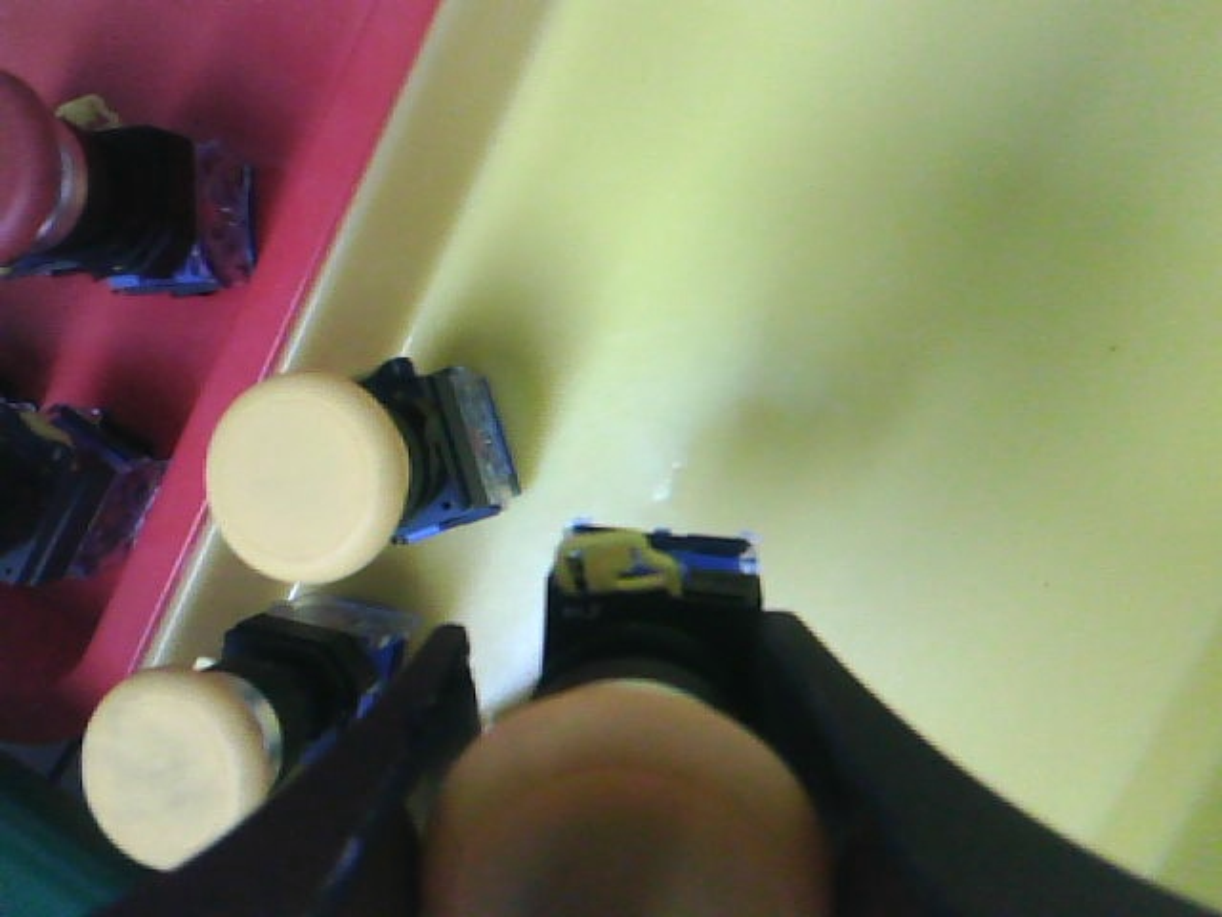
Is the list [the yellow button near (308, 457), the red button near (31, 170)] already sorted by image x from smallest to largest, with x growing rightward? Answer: no
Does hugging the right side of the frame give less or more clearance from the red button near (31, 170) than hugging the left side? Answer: more
